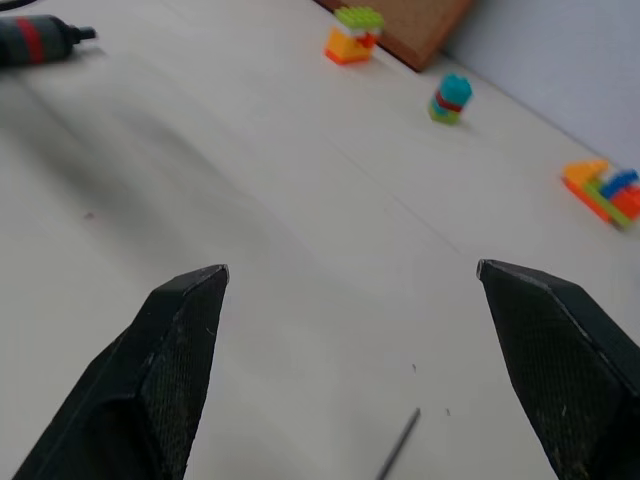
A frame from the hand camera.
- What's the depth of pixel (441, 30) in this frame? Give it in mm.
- The camera is 584 mm from pixel (441, 30).
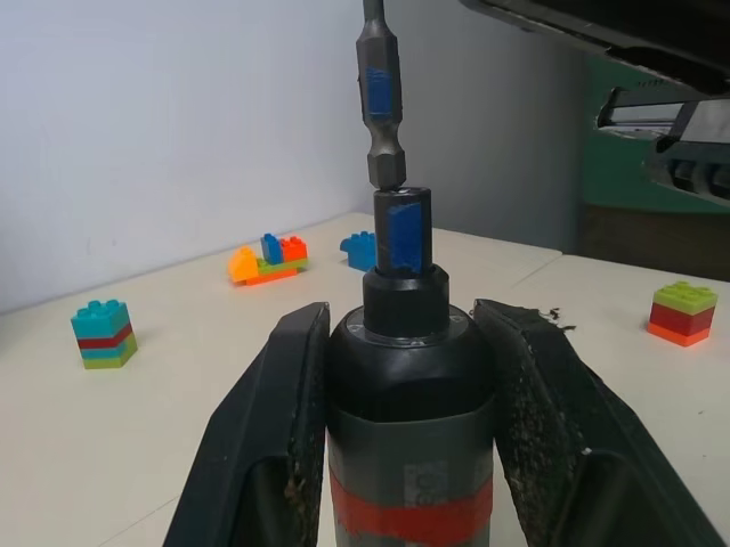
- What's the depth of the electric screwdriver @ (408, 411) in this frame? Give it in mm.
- The camera is 76 mm from the electric screwdriver @ (408, 411).
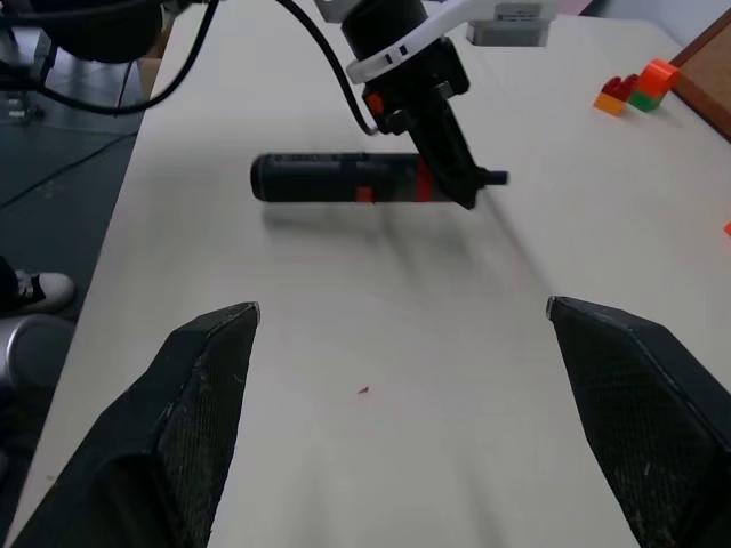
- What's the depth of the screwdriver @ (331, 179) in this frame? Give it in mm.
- The camera is 331 mm from the screwdriver @ (331, 179).
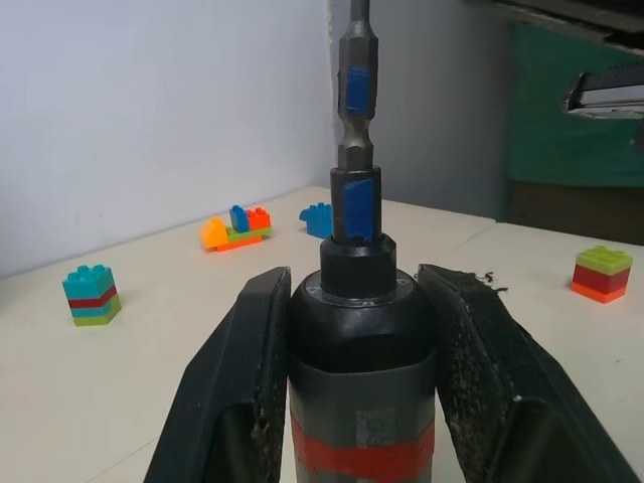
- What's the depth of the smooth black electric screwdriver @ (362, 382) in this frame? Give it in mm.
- The camera is 77 mm from the smooth black electric screwdriver @ (362, 382).
